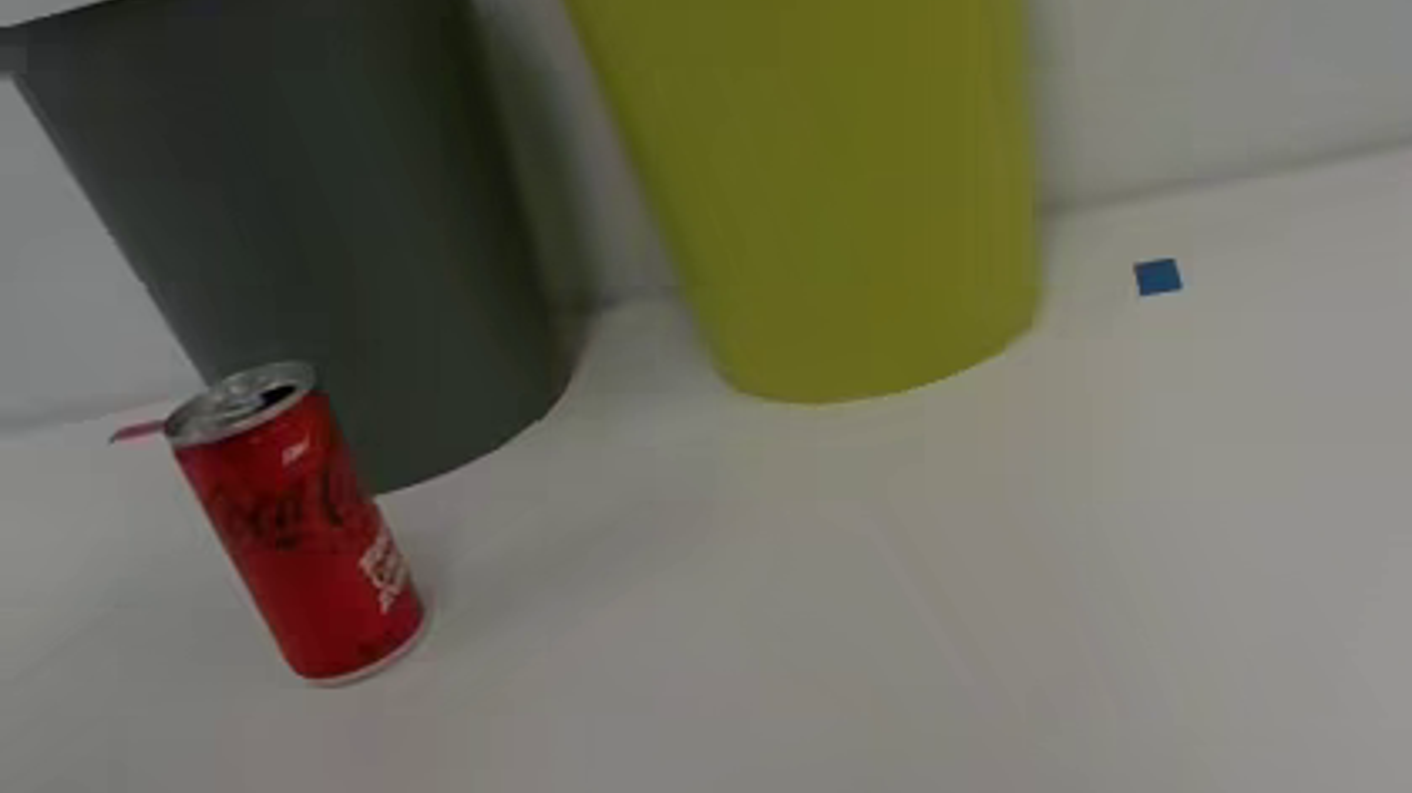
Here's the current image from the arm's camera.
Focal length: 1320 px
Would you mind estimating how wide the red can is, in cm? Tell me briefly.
Side to side, the width of the red can is about 4.8 cm.
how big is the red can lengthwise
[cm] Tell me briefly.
In real life, the red can is about 11.3 cm long.
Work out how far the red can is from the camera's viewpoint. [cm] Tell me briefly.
The red can lies at roughly 42.6 cm from the camera.
